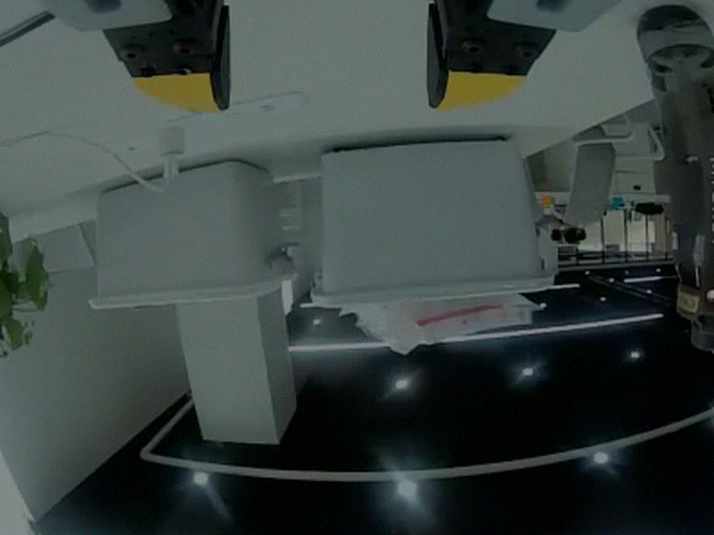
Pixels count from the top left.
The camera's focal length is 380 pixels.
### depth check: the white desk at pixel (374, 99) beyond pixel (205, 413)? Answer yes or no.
No

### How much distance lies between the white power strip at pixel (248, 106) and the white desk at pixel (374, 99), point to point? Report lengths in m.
0.15

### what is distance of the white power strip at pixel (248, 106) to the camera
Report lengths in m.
0.39

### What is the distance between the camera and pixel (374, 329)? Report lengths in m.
0.72

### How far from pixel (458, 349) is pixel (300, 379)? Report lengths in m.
2.19

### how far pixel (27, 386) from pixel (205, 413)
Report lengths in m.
1.63

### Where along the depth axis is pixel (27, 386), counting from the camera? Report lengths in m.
1.85

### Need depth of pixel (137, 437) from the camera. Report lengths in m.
3.14

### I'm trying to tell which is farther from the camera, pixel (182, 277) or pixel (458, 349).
pixel (458, 349)

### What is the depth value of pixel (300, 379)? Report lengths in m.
4.55

